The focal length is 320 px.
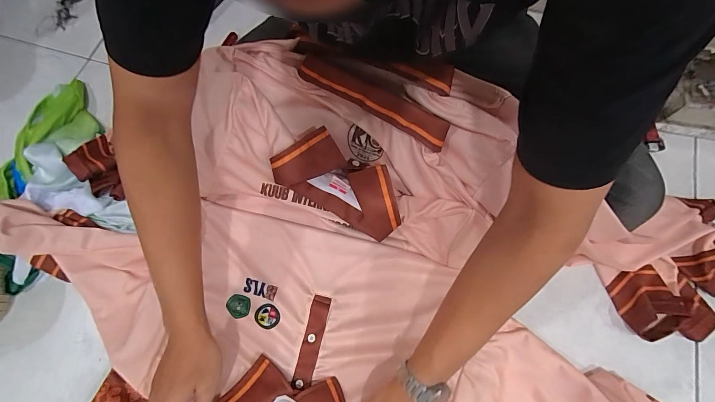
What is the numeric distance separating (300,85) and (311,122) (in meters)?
0.055

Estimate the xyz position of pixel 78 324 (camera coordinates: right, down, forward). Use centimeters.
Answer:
(-44.1, 19.5, 50.0)

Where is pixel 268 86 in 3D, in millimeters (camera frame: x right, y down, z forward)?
(-136, -175, 482)

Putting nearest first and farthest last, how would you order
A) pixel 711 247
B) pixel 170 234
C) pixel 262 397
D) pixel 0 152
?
pixel 170 234
pixel 262 397
pixel 711 247
pixel 0 152

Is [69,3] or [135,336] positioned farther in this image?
[69,3]

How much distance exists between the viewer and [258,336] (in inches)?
18.73

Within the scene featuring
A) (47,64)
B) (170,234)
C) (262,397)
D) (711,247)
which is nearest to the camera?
(170,234)

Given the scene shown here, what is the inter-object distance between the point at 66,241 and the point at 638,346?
87.7 cm

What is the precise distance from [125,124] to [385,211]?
32.8cm

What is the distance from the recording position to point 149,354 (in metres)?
0.466

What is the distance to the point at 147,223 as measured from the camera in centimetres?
36.8

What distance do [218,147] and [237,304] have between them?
0.239 meters

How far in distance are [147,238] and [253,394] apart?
0.251 m

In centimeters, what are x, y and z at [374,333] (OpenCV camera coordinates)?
(2.6, 19.8, 47.3)

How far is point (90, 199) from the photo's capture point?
522 mm

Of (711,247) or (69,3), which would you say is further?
(69,3)

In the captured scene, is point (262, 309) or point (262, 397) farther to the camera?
point (262, 309)

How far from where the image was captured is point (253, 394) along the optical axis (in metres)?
0.431

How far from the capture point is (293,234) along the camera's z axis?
1.722 feet

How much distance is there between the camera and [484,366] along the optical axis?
44.2 cm

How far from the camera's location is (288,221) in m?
0.530

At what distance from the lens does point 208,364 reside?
1.301 ft

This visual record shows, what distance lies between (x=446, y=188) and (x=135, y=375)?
52.5cm
